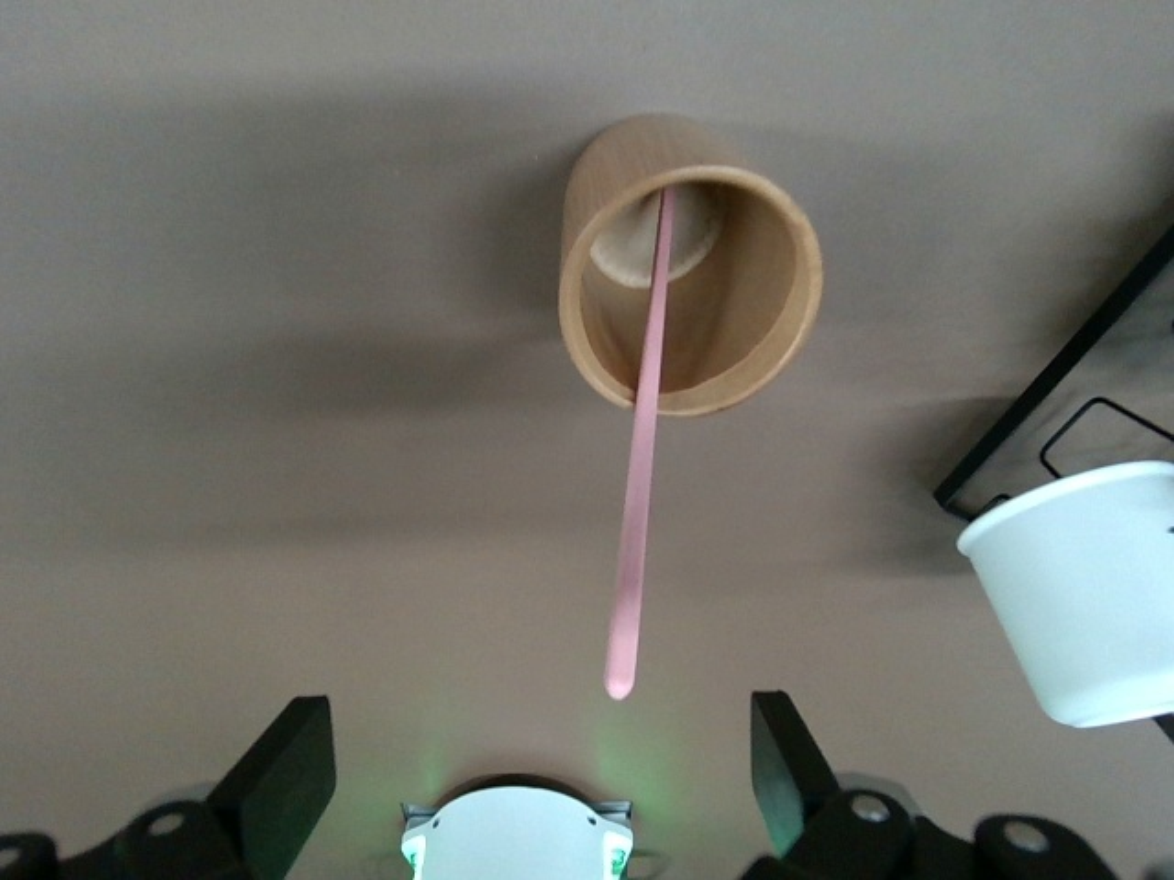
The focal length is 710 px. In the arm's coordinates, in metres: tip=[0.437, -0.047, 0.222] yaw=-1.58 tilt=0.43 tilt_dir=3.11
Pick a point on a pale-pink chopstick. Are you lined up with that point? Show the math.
Pale-pink chopstick: at (633, 539)
Spot straight below the gripper: (567, 330)
Error right in the picture ≈ 0.024 m
Error up in the picture ≈ -0.001 m
Picture right, in the arm's axes = (cos(yaw), sin(yaw)) = (cos(-1.58), sin(-1.58)) = (-0.009, -1.000)
Picture up, in the arm's axes = (-sin(yaw), cos(yaw)) = (1.000, -0.009)
Move = error right * picture right + error up * picture up = 0.024 * (-0.009, -1.000) + (-0.001) * (1.000, -0.009) = (-0.001, -0.024) m
Target = tip + move = (0.437, -0.047) + (-0.001, -0.024) = (0.436, -0.071) m
Length of the move = sqrt((-0.001)^2 + (-0.024)^2) = 0.024 m
Lined up (within 0.02 m)? 0.024 >= 0.02, so no
